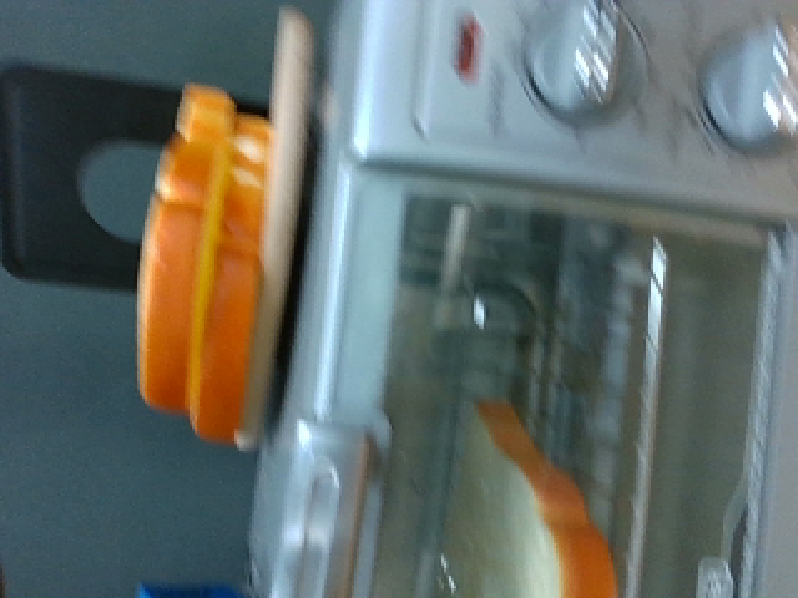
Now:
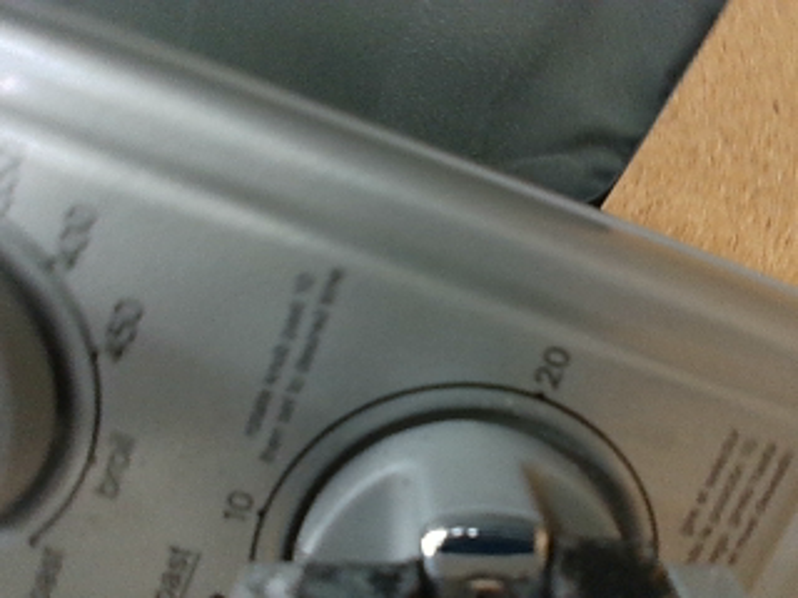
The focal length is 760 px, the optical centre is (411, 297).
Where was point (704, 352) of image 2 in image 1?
out of view
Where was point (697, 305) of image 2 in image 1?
out of view
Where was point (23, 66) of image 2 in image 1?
out of view
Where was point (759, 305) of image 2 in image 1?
out of view
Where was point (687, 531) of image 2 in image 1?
out of view
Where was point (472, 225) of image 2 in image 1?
out of view
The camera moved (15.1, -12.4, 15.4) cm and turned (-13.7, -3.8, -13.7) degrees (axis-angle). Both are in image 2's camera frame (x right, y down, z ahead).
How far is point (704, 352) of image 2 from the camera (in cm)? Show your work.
Match in image 1: out of view, so can't triangulate
Depth by eye ≈ 7.7 cm
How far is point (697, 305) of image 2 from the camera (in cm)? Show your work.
Match in image 1: out of view, so can't triangulate
Depth by eye ≈ 7.7 cm
